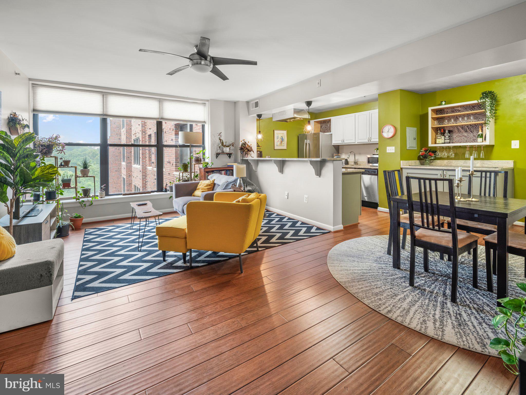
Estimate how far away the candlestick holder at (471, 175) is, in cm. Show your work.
Endpoints: (473, 170), (472, 201)
Actual span ≈ 30.3 cm
Span in the image = √((473 - 472)² + (201 - 170)²) = 31 px
Focal length ≈ 280 px
Distance from the camera = focal length × actual span / span in the image = 280 × 30.3 / 31 = 273.7 cm
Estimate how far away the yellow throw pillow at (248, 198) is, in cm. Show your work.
Endpoints: (239, 202), (259, 194)
Actual span ≈ 23.6 cm
Span in the image = √((259 - 239)² + (202 - 194)²) = 22 px
Distance from the camera = focal length × actual span / span in the image = 280 × 23.6 / 22 = 300.4 cm
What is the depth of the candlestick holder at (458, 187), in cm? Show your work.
Endpoints: (460, 177), (460, 200)
Actual span ≈ 24.0 cm
Span in the image = 200 - 177 = 23 px
Distance from the camera = focal length × actual span / span in the image = 280 × 24.0 / 23 = 292.2 cm
